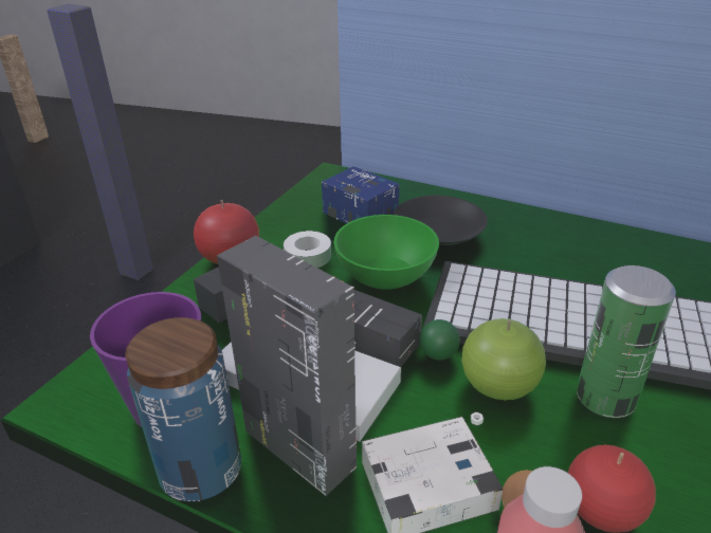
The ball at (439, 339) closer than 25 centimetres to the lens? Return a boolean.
False
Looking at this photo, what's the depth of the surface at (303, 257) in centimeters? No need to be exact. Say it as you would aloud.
Seventy-four centimetres
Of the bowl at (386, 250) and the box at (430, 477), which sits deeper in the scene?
The bowl
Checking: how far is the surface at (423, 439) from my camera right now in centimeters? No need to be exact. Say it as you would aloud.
Fifty centimetres
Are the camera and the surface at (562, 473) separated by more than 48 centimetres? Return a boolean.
False
